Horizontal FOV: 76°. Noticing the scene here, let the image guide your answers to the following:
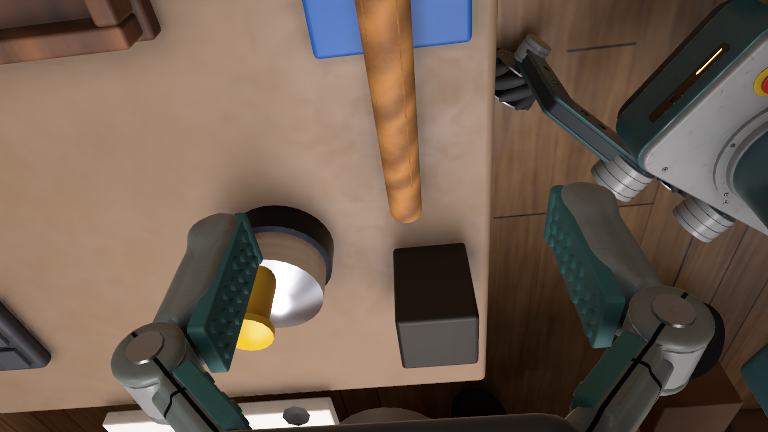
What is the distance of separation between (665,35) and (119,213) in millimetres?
1146

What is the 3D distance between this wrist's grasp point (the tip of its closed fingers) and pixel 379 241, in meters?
0.355

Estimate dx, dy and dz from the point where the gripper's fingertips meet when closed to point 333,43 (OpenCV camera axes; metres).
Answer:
(-0.038, -0.118, 0.217)

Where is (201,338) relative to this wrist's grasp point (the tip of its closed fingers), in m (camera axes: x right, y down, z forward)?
(-0.038, 0.022, -0.027)

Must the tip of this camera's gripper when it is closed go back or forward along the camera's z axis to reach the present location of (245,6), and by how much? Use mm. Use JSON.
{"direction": "forward", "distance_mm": 212}

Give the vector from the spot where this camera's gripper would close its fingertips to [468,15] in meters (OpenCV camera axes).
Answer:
(0.052, -0.133, 0.206)

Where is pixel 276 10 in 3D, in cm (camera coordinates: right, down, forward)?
(-7.2, -13.8, 33.4)

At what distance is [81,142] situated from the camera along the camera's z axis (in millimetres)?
400

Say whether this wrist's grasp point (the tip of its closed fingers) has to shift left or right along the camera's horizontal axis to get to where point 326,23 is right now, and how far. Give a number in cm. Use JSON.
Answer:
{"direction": "left", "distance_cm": 4.1}

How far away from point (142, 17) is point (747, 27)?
0.739m

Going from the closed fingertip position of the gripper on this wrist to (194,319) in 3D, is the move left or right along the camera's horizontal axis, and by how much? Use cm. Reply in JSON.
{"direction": "left", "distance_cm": 3.9}

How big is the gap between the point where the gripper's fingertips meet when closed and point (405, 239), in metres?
0.354

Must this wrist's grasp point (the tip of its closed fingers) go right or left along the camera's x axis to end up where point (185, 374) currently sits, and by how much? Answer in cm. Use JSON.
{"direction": "left", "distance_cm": 3.7}

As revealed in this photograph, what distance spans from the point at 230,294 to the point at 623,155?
2.889ft

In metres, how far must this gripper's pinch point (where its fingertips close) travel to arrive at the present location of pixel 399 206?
0.282

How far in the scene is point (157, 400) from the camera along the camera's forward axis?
0.085 metres

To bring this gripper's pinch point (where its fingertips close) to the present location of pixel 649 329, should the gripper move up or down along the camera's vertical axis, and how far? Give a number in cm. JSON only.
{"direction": "down", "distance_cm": 1.7}

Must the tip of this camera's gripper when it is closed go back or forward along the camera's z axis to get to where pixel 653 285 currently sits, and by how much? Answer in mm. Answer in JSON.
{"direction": "back", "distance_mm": 31}

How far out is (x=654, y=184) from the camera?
4.472 feet

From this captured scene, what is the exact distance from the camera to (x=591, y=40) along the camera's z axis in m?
1.100
